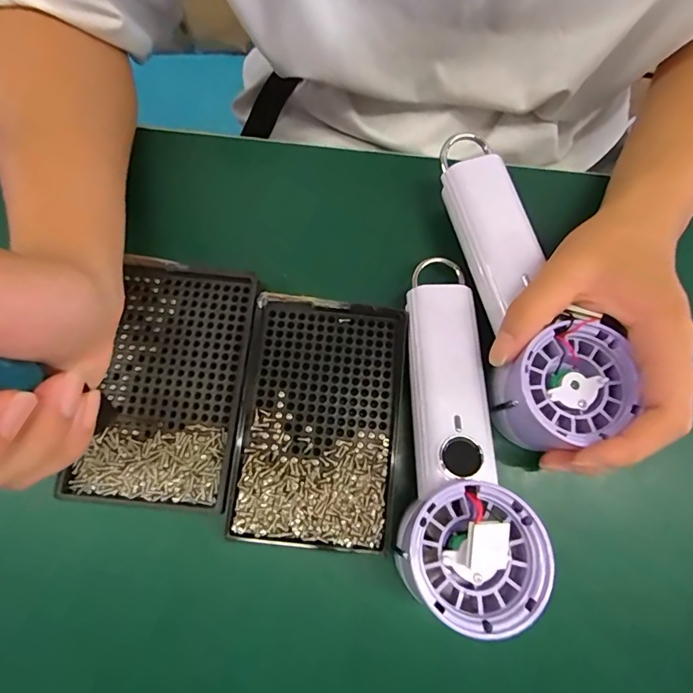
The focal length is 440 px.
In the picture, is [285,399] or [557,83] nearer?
[285,399]

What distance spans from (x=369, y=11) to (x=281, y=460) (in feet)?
0.953

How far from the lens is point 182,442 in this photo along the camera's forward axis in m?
0.250

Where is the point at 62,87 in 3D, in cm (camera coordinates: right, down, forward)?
(-15.3, -13.9, 23.9)

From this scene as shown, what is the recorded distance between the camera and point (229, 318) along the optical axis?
271 millimetres

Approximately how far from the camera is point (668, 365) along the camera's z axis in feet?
0.671

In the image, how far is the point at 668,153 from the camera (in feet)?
0.869

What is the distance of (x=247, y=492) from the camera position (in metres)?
0.243

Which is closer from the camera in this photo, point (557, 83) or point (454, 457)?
point (454, 457)

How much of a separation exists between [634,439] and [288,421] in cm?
17.2

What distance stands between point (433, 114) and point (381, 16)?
3.71 inches

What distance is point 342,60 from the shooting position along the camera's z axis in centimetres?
31.4

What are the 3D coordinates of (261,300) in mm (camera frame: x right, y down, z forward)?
(-50, -27, 264)

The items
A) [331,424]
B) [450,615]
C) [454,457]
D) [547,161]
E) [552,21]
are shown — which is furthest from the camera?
[547,161]

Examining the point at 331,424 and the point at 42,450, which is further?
the point at 331,424

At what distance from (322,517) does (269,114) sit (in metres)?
0.362

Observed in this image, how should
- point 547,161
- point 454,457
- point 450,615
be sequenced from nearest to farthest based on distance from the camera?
point 450,615
point 454,457
point 547,161

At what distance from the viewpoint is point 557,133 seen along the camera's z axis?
1.278 feet

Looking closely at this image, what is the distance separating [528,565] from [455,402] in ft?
0.271

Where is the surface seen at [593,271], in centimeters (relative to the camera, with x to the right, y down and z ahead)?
(12.5, -3.8, 22.4)

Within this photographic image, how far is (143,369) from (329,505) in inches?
5.29

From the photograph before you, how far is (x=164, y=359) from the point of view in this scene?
0.870 feet

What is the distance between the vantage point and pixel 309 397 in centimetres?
26.0
